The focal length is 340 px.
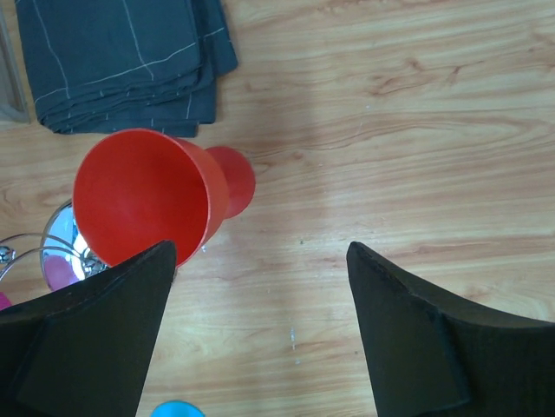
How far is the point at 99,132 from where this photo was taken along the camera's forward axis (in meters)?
0.349

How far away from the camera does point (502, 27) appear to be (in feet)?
1.016

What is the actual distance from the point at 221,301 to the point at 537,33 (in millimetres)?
404

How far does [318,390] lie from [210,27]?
0.395m

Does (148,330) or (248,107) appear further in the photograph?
(248,107)

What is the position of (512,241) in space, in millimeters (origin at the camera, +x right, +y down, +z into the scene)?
(239, 35, 335)

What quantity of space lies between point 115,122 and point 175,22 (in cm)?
11.4

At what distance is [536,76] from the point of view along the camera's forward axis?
0.313m

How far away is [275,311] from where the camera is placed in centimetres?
36.6

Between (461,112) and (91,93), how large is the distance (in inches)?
14.21

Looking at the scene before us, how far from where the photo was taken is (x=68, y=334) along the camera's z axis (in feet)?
0.243

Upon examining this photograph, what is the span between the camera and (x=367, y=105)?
32.9 cm

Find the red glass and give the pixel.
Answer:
(202,184)

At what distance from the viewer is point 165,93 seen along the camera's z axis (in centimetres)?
32.5

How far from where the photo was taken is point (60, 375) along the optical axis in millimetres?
71

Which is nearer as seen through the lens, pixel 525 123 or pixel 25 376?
pixel 25 376

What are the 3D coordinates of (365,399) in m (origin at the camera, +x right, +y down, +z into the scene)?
(0.101, 0.214, 0.372)

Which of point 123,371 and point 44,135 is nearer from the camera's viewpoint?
point 123,371
